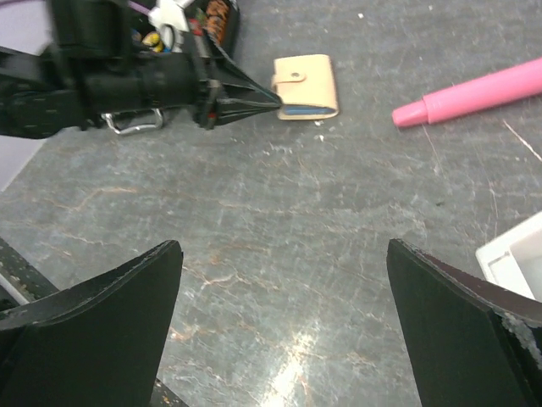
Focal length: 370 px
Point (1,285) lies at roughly 0.545 meters from the camera.
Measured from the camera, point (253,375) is 0.352 meters away.
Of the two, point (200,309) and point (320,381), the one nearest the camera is point (320,381).
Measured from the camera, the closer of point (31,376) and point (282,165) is point (31,376).
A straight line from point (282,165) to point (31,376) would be 0.406 meters long.
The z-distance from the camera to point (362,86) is 0.473 meters.
